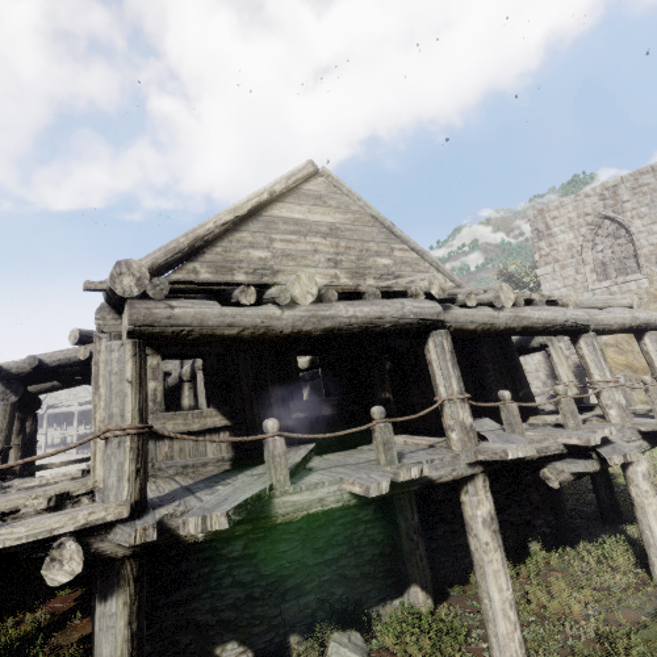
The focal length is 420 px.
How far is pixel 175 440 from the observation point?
6305mm

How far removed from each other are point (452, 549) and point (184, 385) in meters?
8.96

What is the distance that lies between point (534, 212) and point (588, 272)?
4.02 meters

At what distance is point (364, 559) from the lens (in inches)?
283

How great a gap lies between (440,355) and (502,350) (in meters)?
5.03

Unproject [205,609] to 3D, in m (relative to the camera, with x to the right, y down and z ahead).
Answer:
(-1.78, 4.02, 5.78)

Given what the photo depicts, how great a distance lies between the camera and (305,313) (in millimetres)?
5554

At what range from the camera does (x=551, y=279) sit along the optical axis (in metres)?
21.1

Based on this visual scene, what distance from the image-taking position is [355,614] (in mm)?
6595

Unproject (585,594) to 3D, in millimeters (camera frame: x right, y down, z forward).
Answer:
(4290, 4497, 7326)

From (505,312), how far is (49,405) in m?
48.5

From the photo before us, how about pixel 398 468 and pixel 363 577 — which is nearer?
pixel 398 468

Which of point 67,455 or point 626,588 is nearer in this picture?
point 626,588

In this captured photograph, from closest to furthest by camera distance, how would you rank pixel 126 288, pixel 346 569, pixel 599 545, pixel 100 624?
1. pixel 100 624
2. pixel 126 288
3. pixel 346 569
4. pixel 599 545

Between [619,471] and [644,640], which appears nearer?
[644,640]

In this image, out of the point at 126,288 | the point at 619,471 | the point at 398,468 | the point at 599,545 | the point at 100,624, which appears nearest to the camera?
the point at 100,624

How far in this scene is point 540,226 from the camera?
21516mm

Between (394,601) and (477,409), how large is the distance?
5.82m

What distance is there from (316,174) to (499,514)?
329 inches

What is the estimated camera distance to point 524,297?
843cm

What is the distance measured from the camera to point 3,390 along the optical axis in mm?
9169

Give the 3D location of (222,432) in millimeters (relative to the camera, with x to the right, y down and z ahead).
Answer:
(-1743, 1701, 6664)

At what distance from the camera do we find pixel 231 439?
15.0 ft
